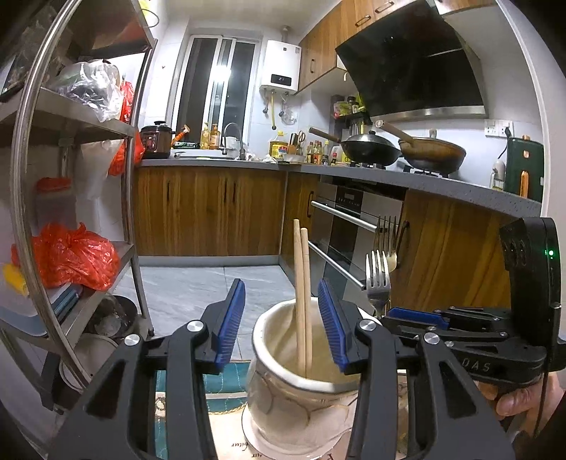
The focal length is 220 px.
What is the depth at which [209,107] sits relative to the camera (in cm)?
180.3

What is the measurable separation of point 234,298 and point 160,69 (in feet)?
7.108

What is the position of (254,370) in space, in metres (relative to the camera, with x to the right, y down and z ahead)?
(-0.016, 0.085, 0.114)

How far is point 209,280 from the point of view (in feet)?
4.548

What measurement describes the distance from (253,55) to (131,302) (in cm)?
241.1

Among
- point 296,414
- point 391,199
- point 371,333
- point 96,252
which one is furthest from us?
point 391,199

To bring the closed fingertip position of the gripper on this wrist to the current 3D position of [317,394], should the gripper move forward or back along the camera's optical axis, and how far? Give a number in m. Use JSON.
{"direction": "back", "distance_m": 0.049}

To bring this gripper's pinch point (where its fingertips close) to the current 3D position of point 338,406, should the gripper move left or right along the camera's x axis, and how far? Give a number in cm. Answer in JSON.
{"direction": "right", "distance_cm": 3.2}

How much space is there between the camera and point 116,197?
116.4cm

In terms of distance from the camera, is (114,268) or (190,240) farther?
(190,240)

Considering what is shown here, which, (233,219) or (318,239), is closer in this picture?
(318,239)

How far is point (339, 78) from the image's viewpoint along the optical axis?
4.184ft

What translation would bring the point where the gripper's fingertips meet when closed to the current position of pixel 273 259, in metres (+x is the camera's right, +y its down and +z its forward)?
(-0.051, 0.181, 1.573)

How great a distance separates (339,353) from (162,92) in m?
2.102

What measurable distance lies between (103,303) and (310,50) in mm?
2295

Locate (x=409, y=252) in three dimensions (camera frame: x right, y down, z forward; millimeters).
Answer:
(375, 59, 549)

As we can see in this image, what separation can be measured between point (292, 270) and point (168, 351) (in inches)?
55.56

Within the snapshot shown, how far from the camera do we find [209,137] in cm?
182.0

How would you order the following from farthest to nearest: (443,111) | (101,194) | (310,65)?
(310,65)
(101,194)
(443,111)

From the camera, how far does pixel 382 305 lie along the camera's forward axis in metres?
0.184

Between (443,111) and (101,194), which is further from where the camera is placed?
(101,194)

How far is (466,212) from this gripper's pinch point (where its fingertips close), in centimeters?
50.3

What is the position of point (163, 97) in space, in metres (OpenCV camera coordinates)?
(-1.009, -1.160, 1.417)

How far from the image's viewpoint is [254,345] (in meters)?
0.108

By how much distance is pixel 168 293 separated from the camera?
116.4 cm

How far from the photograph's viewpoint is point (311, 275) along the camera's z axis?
3.844 ft

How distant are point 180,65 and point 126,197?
178.3 centimetres
